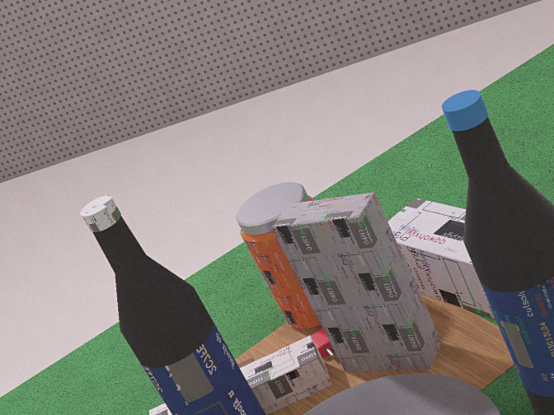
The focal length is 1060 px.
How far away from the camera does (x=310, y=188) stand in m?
2.953

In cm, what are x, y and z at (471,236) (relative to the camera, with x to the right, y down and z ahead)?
(15.0, 2.3, 81.7)

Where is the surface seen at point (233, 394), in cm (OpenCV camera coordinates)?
(-4.0, 17.1, 97.3)

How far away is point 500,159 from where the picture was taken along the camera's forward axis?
0.790m

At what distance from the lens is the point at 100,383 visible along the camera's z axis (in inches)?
50.03

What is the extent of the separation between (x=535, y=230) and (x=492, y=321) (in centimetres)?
27.2

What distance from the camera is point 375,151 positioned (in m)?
2.981

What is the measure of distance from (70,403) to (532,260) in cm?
66.3

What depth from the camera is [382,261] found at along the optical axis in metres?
0.973

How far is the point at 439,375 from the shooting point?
976 millimetres

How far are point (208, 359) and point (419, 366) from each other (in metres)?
0.215

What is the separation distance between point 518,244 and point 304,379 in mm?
341

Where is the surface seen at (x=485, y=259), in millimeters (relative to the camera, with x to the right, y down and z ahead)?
(159, 40, 812)

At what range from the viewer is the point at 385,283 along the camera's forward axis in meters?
0.983

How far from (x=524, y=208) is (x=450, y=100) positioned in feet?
0.325

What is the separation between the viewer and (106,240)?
90.7cm

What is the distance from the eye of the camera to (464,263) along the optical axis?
1.029 meters
